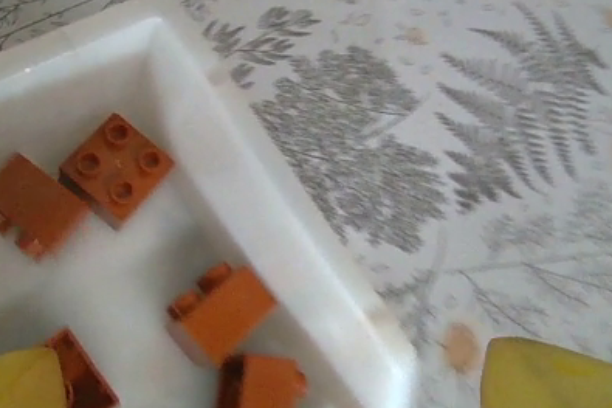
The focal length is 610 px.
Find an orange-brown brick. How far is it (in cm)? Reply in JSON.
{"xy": [116, 168], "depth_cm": 22.8}
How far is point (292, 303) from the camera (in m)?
0.211
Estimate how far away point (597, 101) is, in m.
0.357
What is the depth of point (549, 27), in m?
0.365
